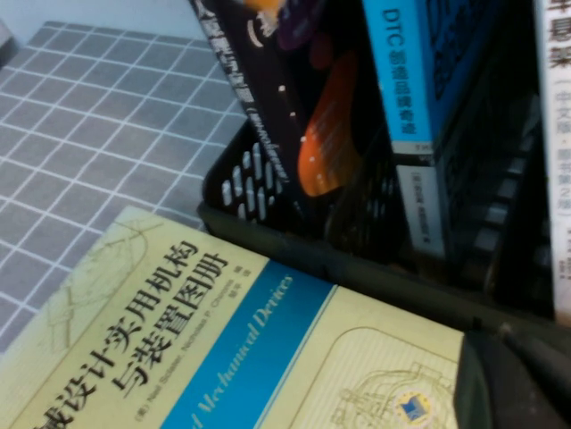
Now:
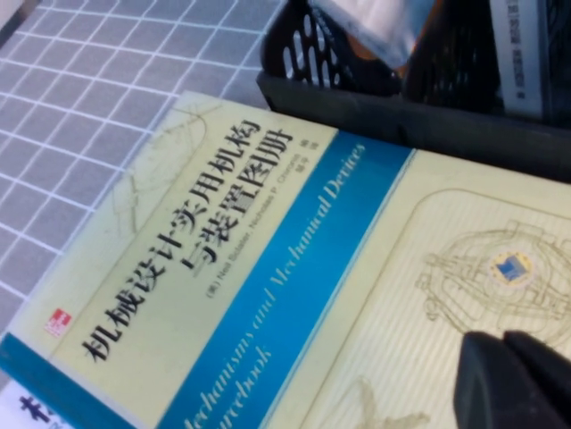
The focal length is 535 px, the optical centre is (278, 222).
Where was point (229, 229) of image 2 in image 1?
[162, 350]
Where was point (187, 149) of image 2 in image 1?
[127, 264]
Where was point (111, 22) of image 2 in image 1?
[58, 114]
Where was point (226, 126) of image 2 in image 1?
[166, 245]
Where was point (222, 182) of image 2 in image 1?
[159, 302]
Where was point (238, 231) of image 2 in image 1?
[171, 352]
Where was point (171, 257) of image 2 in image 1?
[103, 376]
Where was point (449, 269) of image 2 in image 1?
[360, 405]
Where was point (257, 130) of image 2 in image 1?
[195, 251]
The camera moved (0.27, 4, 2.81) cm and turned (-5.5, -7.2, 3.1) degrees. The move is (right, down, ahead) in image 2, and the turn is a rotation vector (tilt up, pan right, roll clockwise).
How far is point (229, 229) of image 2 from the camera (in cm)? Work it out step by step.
In image 1: (162, 350)
Lens distortion: small
Without the rotation = (162, 350) rotated by (5.5, 7.2, -3.1) degrees = (238, 299)
Disparity in y = 299 - 229 = 70 px
Pixels from centre = 299 - 222 = 77 px
Depth = (focal length * move down - pixels from centre * move ahead) / disparity = (535 * 4 - 77 * 2.81) / 70 = (2140 - 216.37) / 70 = 1923.63 / 70 = 27.5 cm
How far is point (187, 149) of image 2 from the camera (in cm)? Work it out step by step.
In image 1: (127, 264)
Lens distortion: small
Without the rotation = (127, 264) rotated by (5.5, 7.2, -3.1) degrees = (199, 218)
Disparity in y = 218 - 149 = 69 px
Pixels from centre = 218 - 222 = -4 px
Depth = (focal length * move down - pixels from centre * move ahead) / disparity = (535 * 4 - (-4) * 2.81) / 69 = (2140 - (-11.24)) / 69 = 2151.24 / 69 = 31.2 cm
